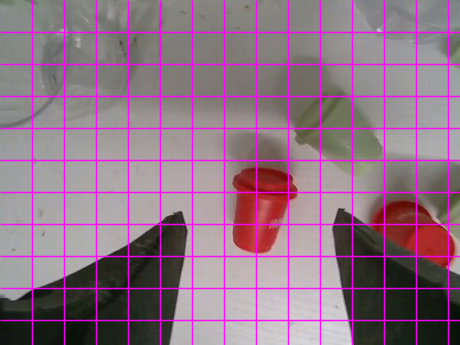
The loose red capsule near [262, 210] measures 1 in across.
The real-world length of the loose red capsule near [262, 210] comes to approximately 2 in.
